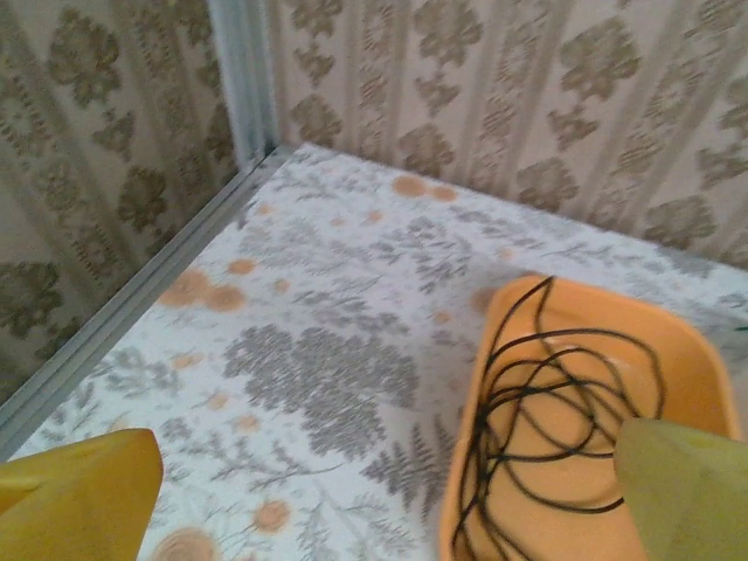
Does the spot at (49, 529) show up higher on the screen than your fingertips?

no

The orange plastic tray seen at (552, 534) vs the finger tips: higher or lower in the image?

lower

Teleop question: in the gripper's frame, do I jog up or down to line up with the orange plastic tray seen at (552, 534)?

down

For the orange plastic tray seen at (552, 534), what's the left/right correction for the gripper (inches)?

4.3 in to the right

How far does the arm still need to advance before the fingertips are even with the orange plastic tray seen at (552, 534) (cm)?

approx. 12.1 cm

